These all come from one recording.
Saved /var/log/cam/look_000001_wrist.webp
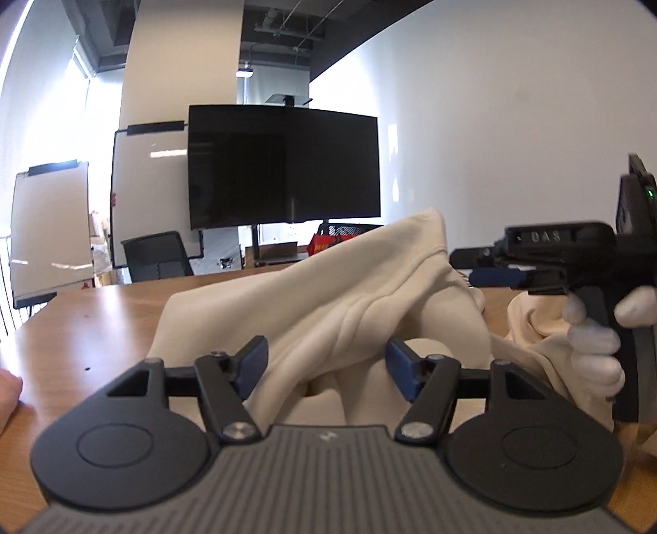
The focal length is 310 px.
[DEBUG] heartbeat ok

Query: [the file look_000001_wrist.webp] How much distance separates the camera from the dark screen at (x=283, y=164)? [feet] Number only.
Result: 5.1
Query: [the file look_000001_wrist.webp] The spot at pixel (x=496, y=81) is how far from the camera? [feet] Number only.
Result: 4.1
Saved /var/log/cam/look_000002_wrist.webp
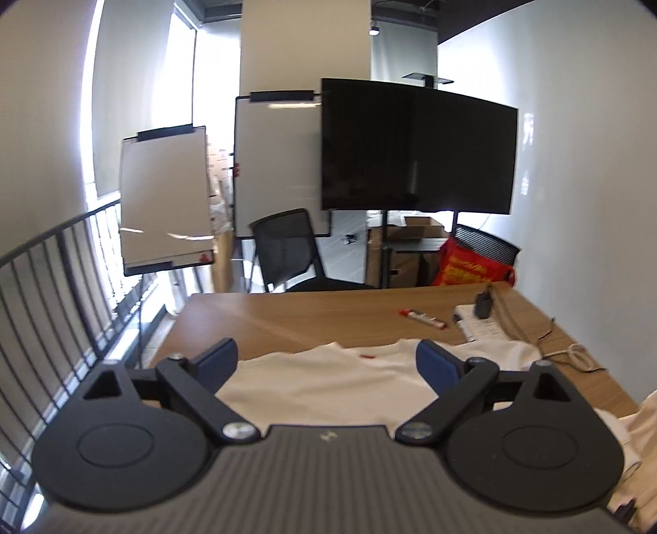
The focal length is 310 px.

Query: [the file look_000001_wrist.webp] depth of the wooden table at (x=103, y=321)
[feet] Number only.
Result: 1.5
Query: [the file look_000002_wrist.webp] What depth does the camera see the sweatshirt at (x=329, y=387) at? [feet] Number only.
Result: 1.7
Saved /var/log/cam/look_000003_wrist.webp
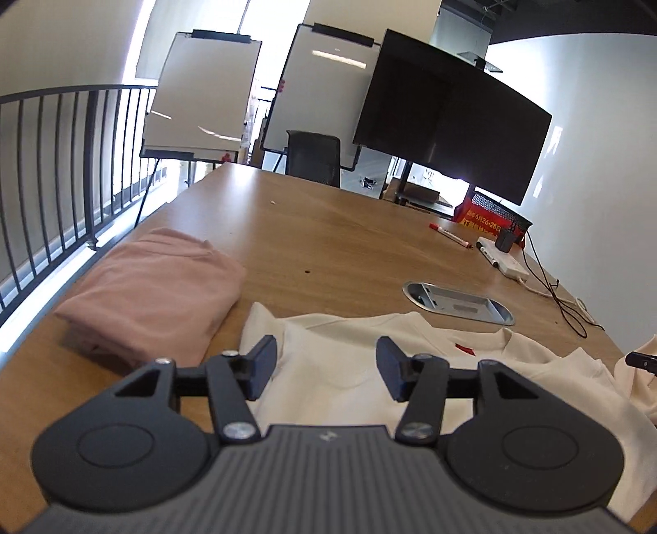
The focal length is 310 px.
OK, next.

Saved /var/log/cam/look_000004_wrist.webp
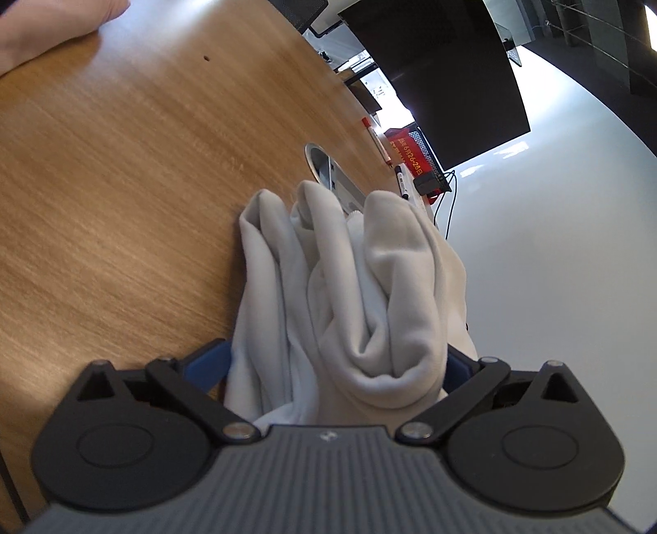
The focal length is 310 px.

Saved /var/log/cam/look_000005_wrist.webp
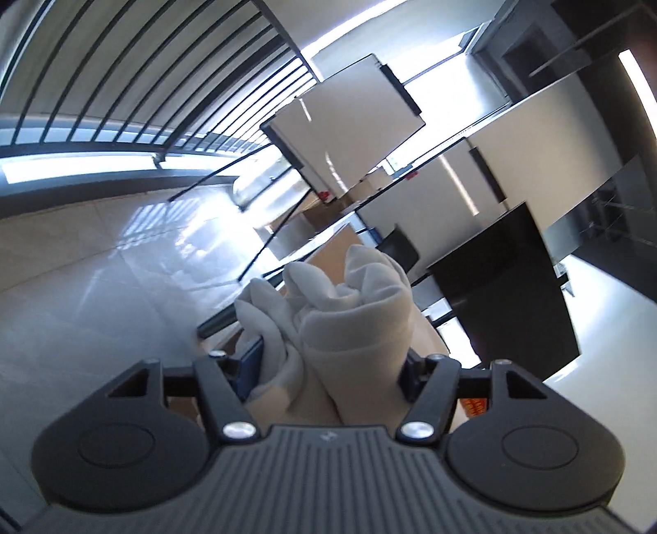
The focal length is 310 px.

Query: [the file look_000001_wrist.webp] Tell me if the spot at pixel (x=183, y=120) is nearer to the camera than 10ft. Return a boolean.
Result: True
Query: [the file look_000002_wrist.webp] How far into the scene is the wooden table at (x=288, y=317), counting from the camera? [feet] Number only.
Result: 2.4
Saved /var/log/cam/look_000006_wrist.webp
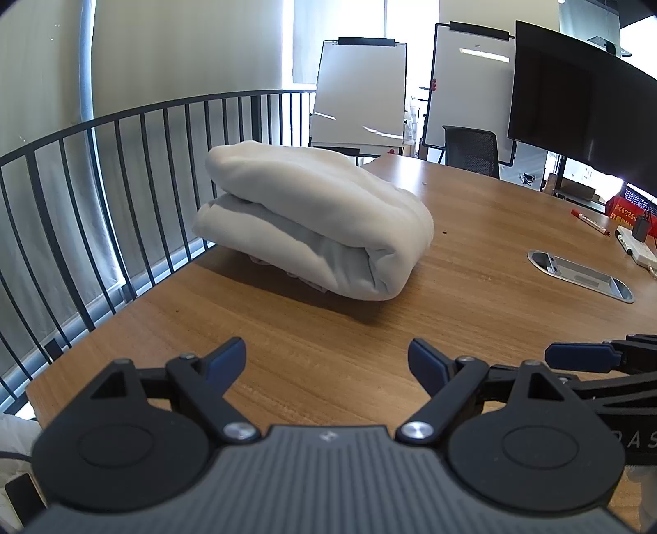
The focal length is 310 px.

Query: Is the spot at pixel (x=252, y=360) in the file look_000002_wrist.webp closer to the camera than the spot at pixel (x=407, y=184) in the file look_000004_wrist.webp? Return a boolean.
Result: True
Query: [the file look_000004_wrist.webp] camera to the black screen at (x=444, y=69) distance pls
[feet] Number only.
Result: 4.0
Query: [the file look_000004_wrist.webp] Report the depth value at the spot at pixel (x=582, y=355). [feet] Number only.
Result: 3.6
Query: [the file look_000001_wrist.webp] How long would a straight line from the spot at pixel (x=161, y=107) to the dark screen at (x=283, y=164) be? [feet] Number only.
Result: 2.7
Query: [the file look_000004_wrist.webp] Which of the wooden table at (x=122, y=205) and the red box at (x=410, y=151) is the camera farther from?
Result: red box
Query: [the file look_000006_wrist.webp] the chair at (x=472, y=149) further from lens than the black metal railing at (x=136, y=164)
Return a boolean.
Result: True
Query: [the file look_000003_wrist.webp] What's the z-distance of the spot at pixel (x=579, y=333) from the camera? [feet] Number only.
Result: 1.6
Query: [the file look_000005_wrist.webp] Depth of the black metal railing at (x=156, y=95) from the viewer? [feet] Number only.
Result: 2.7
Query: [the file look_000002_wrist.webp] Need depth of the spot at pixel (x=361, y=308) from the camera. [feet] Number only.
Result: 2.5
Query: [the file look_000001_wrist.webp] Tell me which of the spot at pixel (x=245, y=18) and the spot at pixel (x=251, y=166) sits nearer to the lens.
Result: spot at pixel (x=251, y=166)
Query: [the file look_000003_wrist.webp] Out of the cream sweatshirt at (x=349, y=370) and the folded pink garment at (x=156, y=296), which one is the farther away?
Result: cream sweatshirt
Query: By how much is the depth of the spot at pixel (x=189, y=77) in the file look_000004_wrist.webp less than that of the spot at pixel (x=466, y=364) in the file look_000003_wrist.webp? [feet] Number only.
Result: 0.4
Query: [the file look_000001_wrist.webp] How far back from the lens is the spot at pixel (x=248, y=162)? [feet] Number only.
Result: 4.8
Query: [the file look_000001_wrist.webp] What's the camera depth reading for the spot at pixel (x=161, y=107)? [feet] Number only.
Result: 4.4
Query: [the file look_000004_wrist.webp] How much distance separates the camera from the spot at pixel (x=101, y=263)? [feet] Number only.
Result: 0.3
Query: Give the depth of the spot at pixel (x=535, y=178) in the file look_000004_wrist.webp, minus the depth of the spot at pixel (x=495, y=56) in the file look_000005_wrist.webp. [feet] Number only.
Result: -2.6
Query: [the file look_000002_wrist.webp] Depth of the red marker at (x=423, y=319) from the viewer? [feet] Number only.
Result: 2.3
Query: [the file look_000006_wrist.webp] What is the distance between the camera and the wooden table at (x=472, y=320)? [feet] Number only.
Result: 0.9
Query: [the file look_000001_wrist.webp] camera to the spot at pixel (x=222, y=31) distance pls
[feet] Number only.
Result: 4.6
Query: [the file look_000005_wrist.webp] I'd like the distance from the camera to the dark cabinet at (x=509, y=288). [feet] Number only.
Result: 4.8
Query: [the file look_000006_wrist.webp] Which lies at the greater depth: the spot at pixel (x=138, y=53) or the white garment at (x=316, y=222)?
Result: spot at pixel (x=138, y=53)
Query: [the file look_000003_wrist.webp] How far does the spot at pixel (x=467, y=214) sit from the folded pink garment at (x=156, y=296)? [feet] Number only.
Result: 4.2
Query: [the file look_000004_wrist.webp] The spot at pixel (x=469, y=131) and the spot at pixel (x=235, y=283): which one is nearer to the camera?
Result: spot at pixel (x=235, y=283)
